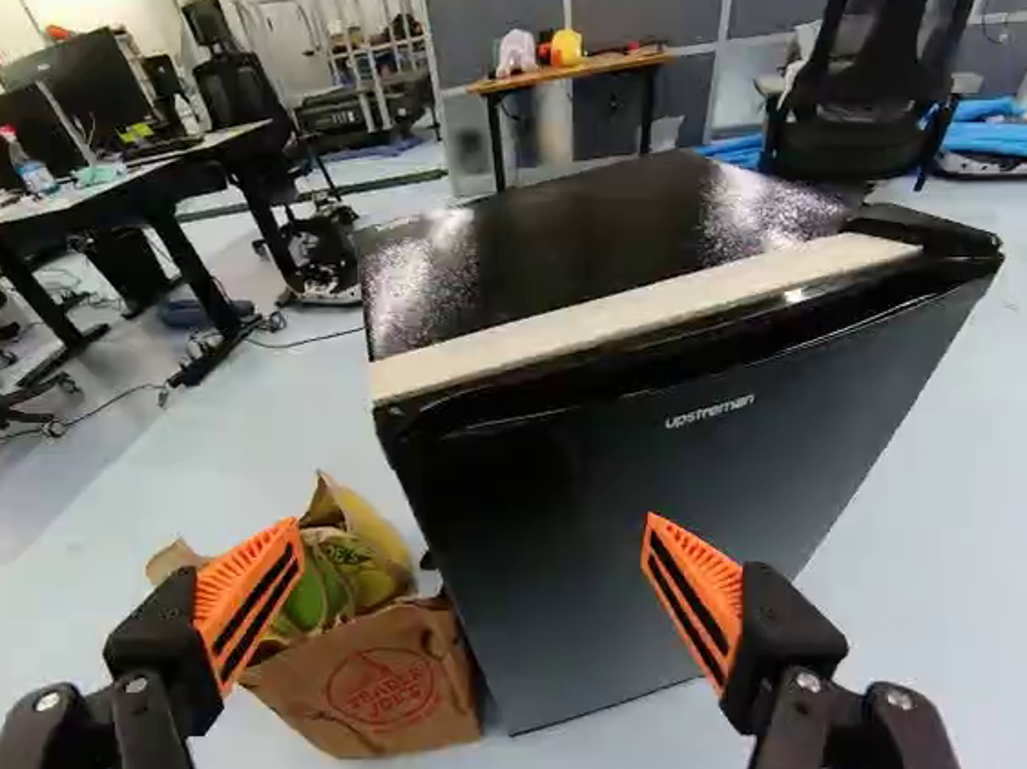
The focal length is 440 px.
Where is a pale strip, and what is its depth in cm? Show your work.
Location: (652, 317)
Edges: (369, 383), (902, 242)
Span in the image = √((902 - 369)² + (383 - 242)²) = 551 px
Actual span ≈ 41.4 cm
Depth = focal length × actual span / span in the image = 440 × 41.4 / 551 = 33.1 cm
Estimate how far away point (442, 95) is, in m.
2.752
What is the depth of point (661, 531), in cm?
16.5
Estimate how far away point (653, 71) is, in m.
2.307
